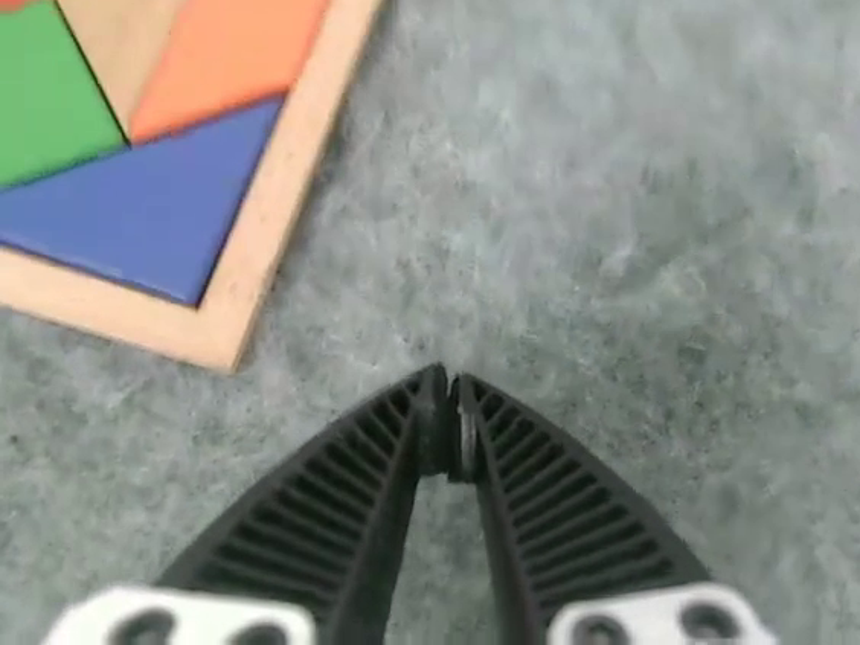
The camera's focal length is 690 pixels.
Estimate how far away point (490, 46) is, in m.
0.173
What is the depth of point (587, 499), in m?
0.095
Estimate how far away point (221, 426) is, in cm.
13.9
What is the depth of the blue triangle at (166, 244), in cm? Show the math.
True size ≈ 3.4 cm
Endpoints: (133, 147), (186, 303)
Size in the image = √((186 − 133)² + (303 − 147)²) = 165 px
Distance from the camera = focal length × true size / size in the image = 690 × 3.4 / 165 = 14.2 cm
